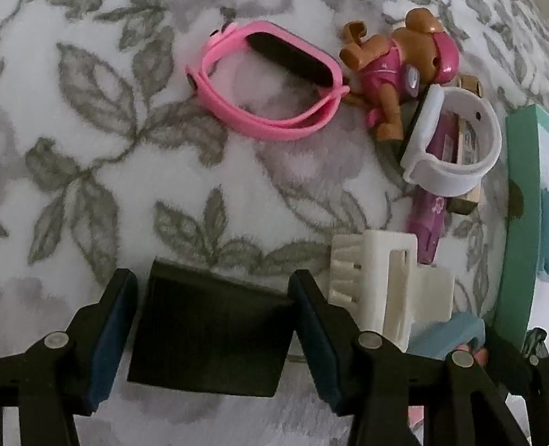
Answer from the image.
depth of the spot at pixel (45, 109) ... 11 cm
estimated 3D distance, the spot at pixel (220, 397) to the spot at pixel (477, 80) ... 22 cm
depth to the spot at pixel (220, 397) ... 13 cm
